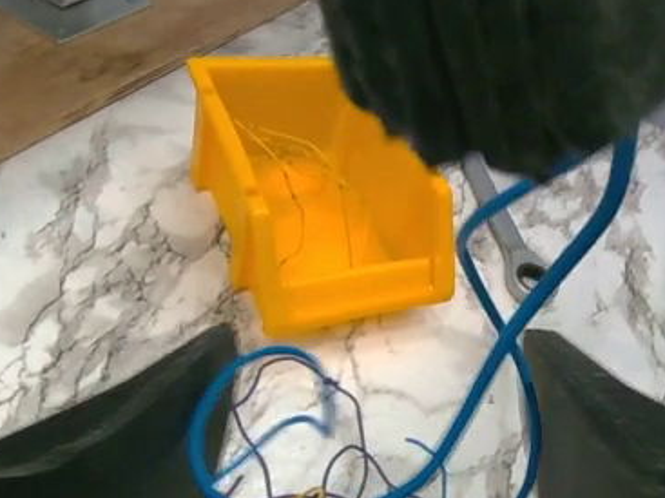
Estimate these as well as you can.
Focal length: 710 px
> Who's farther from the camera here, the point at [325, 328] or the point at [96, 153]?
[A] the point at [96, 153]
[B] the point at [325, 328]
A
> The point at [584, 368] — depth?
[A] 4 centimetres
[B] 11 centimetres
[C] 5 centimetres
[D] 8 centimetres
B
> How much farther away does the point at [392, 254] sit than the point at [660, 410]?
[A] 37 centimetres
[B] 26 centimetres
A
> camera to the point at [154, 100] distance pls
[A] 164 centimetres
[B] 284 centimetres
[C] 54 centimetres
[D] 94 centimetres
C
